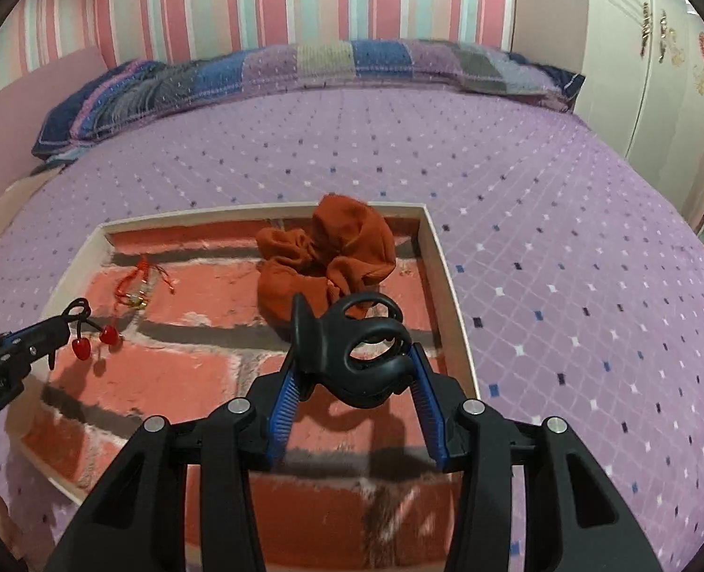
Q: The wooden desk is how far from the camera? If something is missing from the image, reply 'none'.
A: none
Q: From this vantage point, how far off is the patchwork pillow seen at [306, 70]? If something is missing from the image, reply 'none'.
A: 25.7 inches
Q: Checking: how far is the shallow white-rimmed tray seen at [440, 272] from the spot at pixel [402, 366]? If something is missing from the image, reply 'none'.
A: 4.0 inches
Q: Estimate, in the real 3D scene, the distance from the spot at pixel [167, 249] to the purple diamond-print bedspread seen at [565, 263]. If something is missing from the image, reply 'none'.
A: 15.0 inches
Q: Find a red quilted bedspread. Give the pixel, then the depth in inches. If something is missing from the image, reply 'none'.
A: none
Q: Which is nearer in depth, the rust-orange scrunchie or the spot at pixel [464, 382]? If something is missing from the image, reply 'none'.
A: The spot at pixel [464, 382]
